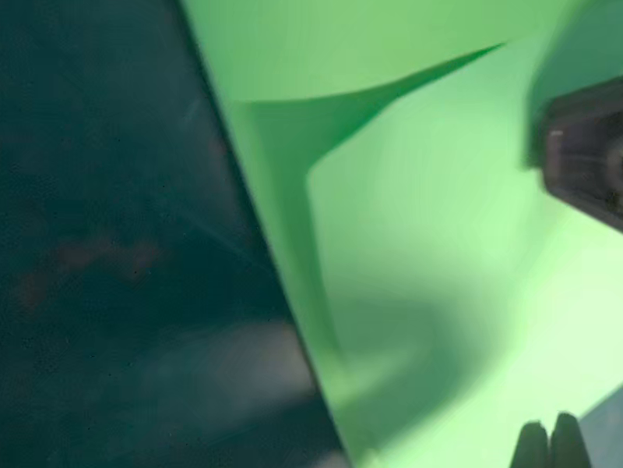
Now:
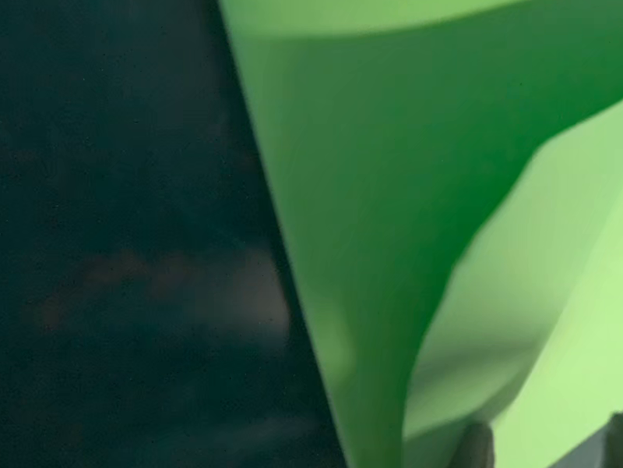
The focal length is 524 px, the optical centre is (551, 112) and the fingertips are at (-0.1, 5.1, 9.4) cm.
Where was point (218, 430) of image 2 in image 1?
[191, 410]
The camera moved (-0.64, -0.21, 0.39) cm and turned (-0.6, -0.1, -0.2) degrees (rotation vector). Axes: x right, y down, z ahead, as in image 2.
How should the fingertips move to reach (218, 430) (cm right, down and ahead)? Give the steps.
Same point in image 1: (191, 410)
Lens distortion: small
Corrected for the turn = (191, 410) rotated by (0.6, 0.1, 0.2) degrees = (193, 401)
Parallax in y = 401 - 430 = -29 px
Pixels from centre = 401 - 112 = 289 px
Depth = (focal length * move down - pixels from centre * move ahead) / parallax = (524 * (-0.21) - 289 * 0.39) / (-29) = (-110.04 - 112.71) / (-29) = -222.75 / (-29) = 7.7 cm
Right of the camera ~ -4.9 cm
Down from the camera ~ 4.3 cm
From the fingertips = (right, down, depth) - fingertips = (-4.9, 4.3, 7.7) - (-0.1, 5.1, 9.4) = (-4.8, -0.8, -1.7) cm
Would the fingertips close on that exact spot? maybe
